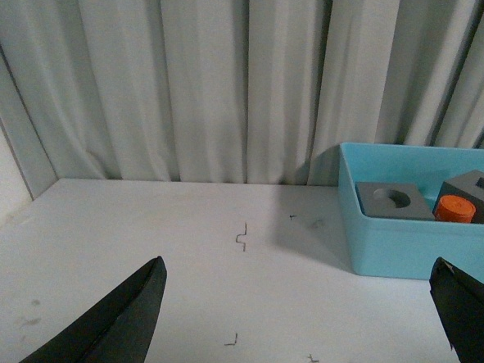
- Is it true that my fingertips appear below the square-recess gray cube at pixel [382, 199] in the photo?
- Yes.
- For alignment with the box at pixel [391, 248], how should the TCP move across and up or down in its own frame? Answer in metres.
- To line the gripper up with the box at pixel [391, 248] in its own frame, it should move 0.157 m right and 0.201 m down.
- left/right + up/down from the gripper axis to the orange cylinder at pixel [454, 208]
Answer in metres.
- The in-plane displacement from the gripper axis to the orange cylinder at pixel [454, 208] amounts to 0.266 m right and 0.182 m down.
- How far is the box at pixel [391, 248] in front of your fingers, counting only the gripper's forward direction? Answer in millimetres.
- 247 mm along the approach axis.
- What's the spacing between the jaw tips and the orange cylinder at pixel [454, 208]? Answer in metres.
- I'd put it at 0.448 m.
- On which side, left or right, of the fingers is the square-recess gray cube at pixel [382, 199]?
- My answer: right.
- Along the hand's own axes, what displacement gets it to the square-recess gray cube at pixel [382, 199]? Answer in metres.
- You'd move 0.168 m right, 0.177 m down and 0.328 m forward.
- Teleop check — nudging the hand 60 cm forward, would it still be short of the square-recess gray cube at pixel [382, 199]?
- no
